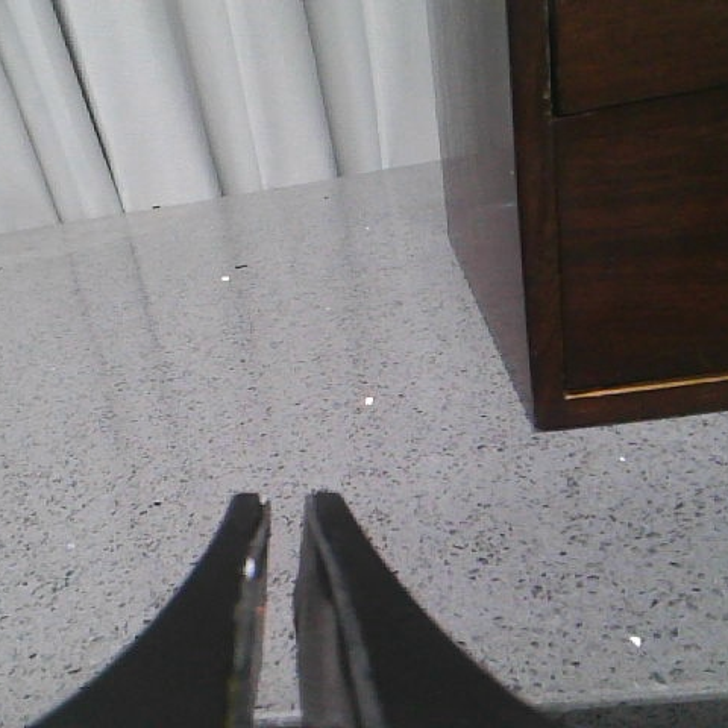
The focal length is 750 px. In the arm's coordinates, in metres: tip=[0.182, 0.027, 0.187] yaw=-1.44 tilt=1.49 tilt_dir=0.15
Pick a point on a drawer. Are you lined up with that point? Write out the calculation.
Drawer: at (663, 178)
Going straight down, the gripper lands: below the picture
Offset right in the picture ≈ 0.126 m
Offset up in the picture ≈ 0.148 m
Picture right, in the arm's axes = (cos(yaw), sin(yaw)) = (cos(-1.44), sin(-1.44)) = (0.130, -0.991)
Picture up, in the arm's axes = (-sin(yaw), cos(yaw)) = (0.991, 0.130)
Move = offset right × picture right + offset up × picture up = 0.126 × (0.130, -0.991) + 0.148 × (0.991, 0.130) = (0.163, -0.106) m
Target = tip + move = (0.182, 0.027) + (0.163, -0.106) = (0.345, -0.079) m
Distance to move = √(0.163² + (-0.106)²) = 0.194 m
Lined up (within 0.02 m)? 0.194 ≥ 0.02, so no
